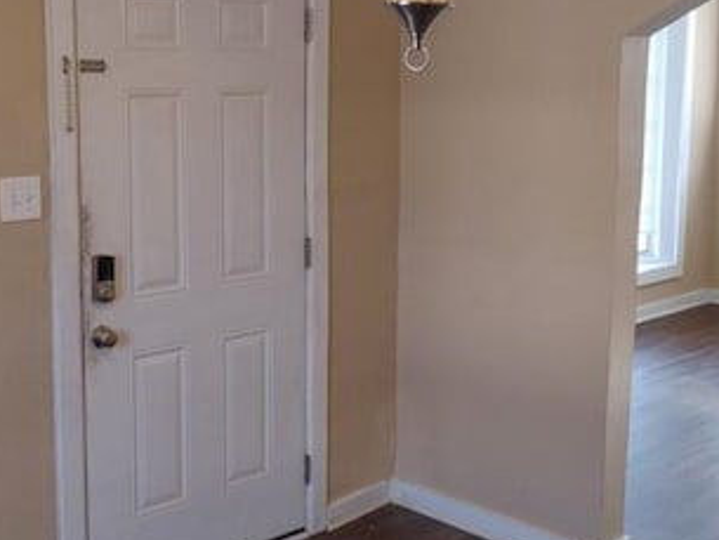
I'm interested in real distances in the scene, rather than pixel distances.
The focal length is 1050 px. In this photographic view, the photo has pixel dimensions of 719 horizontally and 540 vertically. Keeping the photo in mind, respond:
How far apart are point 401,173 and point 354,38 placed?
1.78 ft

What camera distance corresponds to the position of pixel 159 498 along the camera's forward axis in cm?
331

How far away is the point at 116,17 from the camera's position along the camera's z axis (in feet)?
9.69

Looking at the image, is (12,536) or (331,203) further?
(331,203)

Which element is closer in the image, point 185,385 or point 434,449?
point 185,385

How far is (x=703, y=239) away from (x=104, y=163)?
546 cm

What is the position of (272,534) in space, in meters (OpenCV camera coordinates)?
(-0.30, 0.91, 3.65)

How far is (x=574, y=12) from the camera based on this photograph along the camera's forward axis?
3311 millimetres

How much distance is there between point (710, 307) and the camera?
7408 millimetres

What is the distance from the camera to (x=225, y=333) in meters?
3.41

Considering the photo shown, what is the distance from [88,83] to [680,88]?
16.9 ft

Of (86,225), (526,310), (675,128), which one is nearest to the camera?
(86,225)

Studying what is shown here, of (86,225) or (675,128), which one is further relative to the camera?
(675,128)

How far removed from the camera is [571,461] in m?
3.53

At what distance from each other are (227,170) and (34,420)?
96 cm

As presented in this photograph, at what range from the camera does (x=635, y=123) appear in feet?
10.8

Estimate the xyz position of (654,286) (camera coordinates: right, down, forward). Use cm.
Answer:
(197, 11, 709)

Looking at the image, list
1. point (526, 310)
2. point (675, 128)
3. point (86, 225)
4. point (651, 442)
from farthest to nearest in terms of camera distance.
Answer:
point (675, 128), point (651, 442), point (526, 310), point (86, 225)

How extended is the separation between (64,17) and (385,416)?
1.93m

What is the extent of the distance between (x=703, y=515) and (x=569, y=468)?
78cm

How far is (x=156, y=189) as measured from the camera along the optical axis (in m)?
3.14

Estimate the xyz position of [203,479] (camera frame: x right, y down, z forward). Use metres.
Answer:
(-0.51, 0.68, 3.42)

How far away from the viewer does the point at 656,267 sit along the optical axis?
7123 millimetres
